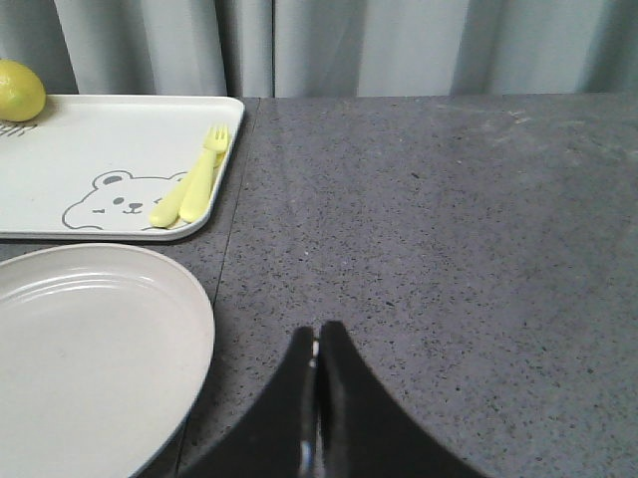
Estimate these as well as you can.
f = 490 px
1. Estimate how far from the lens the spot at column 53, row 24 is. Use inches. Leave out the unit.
24.0
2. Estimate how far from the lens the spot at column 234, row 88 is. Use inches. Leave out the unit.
25.1
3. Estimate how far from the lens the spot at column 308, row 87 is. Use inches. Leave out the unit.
24.7
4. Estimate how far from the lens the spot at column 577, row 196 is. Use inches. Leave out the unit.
17.6
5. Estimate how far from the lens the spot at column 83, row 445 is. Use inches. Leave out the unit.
10.4
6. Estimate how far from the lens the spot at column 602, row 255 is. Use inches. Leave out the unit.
15.2
